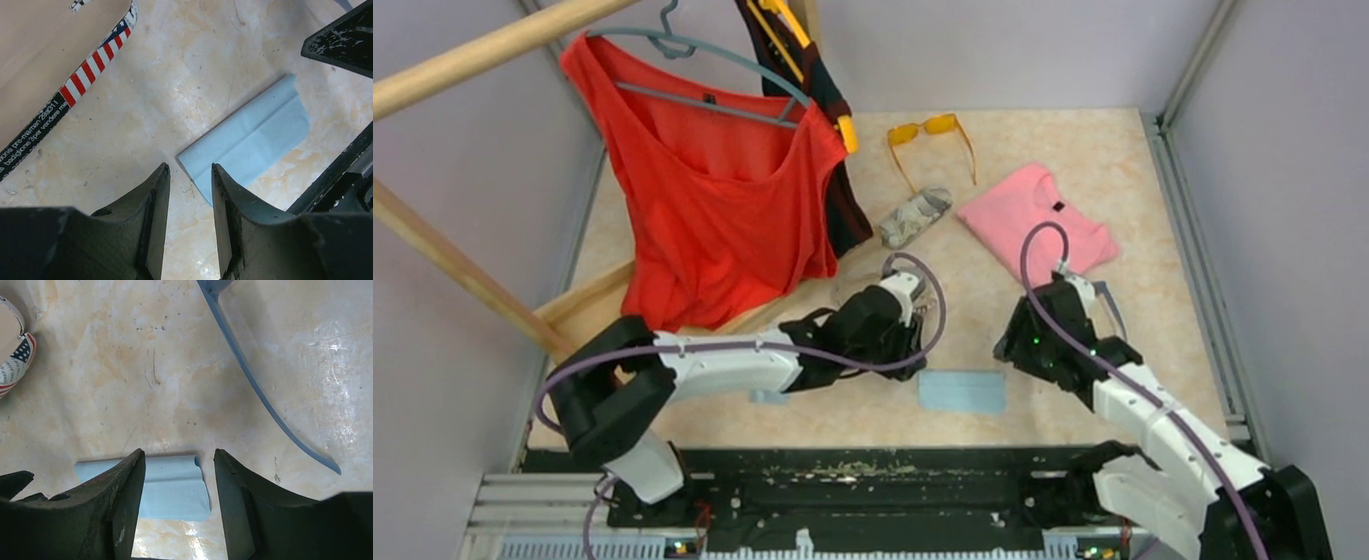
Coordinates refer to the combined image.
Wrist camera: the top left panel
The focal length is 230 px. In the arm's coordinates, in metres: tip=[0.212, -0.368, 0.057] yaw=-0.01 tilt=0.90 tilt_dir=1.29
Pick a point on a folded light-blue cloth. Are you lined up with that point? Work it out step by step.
Folded light-blue cloth: at (251, 140)
Where the gripper would land, going straight down: (174, 162)
Error right in the picture ≈ 0.074 m
Error up in the picture ≈ 0.019 m
Picture right, in the arm's axes = (cos(yaw), sin(yaw)) = (cos(-0.01), sin(-0.01)) = (1.000, -0.010)
Picture up, in the arm's axes = (-sin(yaw), cos(yaw)) = (0.010, 1.000)
Move = error right · picture right + error up · picture up = 0.074 · (1.000, -0.010) + 0.019 · (0.010, 1.000) = (0.074, 0.018) m
Goal = tip + move = (0.212, -0.368) + (0.074, 0.018) = (0.286, -0.350) m
Length of the move = √(0.074² + 0.018²) = 0.076 m
Lined up (within 0.02 m)? 0.076 ≥ 0.02, so no
